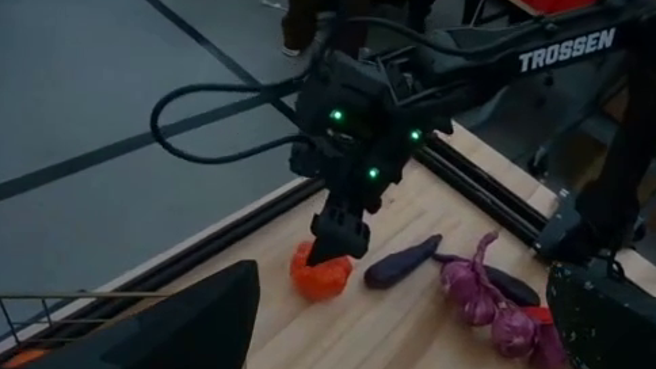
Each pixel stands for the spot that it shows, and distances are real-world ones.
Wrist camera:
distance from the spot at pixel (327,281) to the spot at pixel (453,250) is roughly 252 mm
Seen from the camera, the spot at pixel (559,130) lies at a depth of 2459 mm.
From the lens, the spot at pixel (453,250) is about 676 mm away.
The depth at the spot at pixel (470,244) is 696 mm.
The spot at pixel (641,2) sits 392 mm from the camera.
